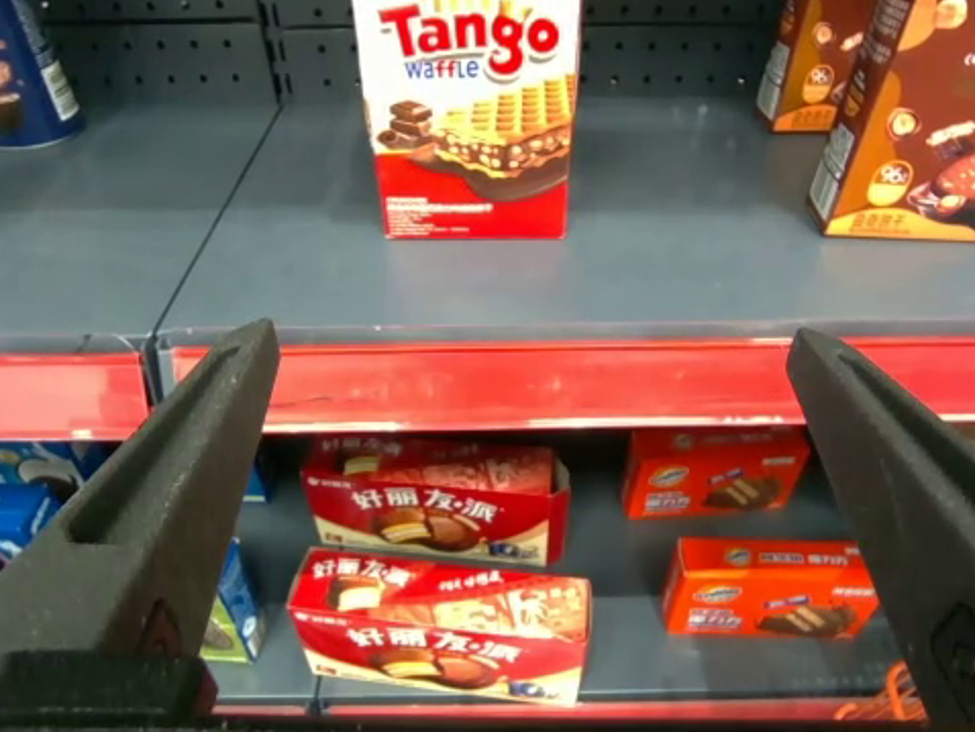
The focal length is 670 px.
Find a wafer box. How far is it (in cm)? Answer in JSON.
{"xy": [462, 111], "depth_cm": 34.6}
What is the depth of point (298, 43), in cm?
51.5
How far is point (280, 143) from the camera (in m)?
0.489
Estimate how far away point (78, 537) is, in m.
0.076
